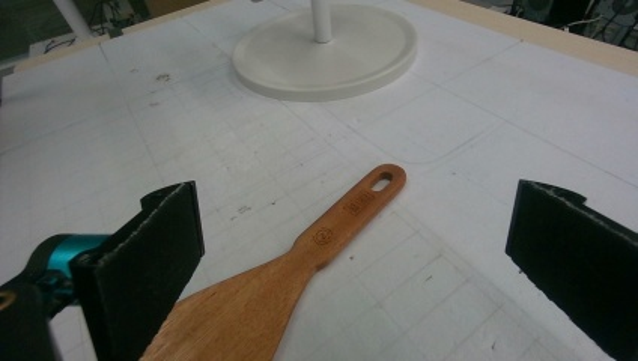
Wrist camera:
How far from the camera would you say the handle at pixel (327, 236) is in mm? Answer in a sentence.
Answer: From where the picture was taken, the handle at pixel (327, 236) is about 196 mm away.
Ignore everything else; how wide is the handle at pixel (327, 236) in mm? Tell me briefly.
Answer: Measured across, the handle at pixel (327, 236) comes to 23 mm.
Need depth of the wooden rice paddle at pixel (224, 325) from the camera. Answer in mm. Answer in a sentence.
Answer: Seen from the camera, the wooden rice paddle at pixel (224, 325) lies at a depth of 169 mm.
